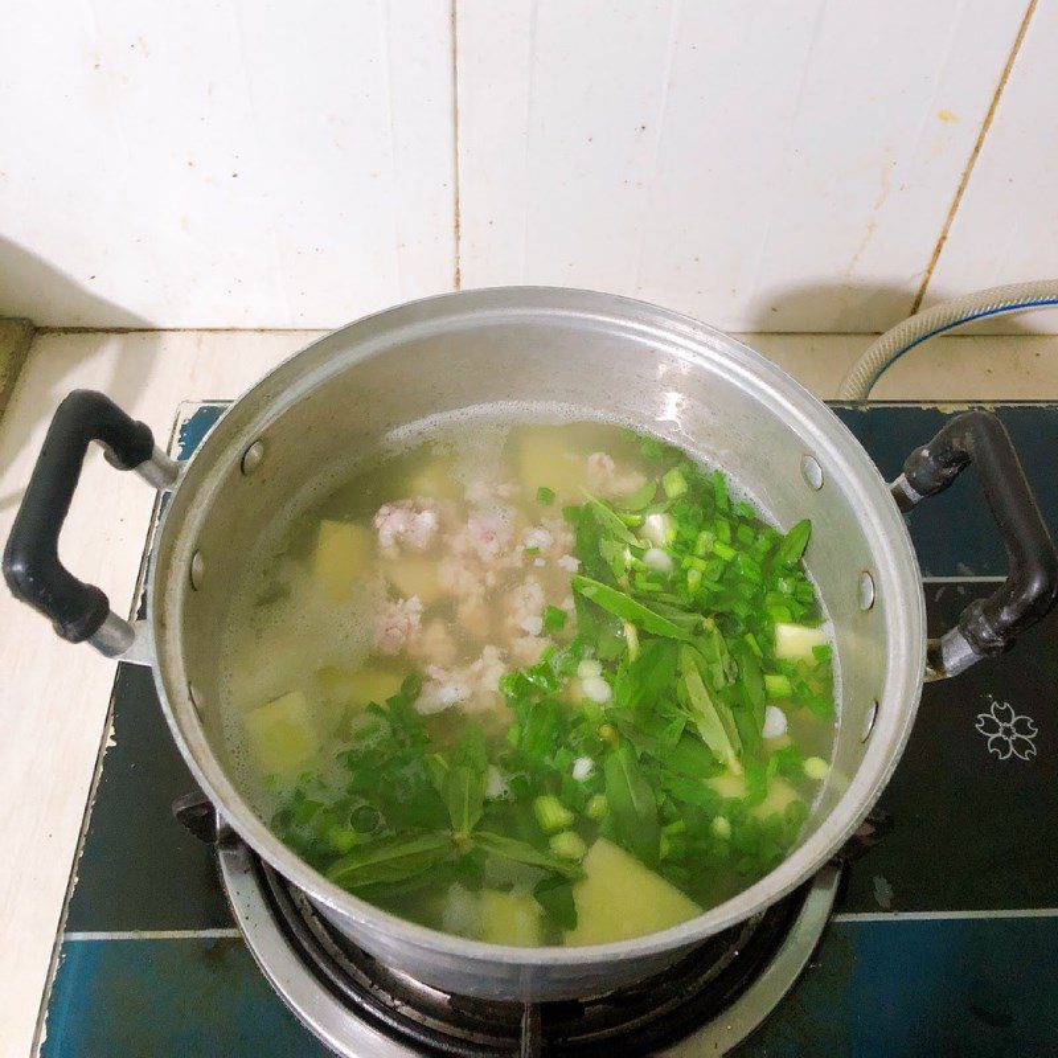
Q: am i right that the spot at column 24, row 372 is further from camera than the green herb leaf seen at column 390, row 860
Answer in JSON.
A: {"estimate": true}
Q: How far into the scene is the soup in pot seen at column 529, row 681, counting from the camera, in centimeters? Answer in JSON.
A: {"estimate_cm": 46.2}
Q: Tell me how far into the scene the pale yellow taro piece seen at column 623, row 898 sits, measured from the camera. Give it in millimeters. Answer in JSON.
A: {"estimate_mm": 416}
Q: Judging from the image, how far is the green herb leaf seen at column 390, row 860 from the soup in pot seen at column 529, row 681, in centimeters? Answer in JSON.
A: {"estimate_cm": 8.1}
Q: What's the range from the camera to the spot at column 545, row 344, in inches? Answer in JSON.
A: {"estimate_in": 19.1}
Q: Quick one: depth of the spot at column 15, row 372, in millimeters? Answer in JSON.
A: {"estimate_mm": 586}
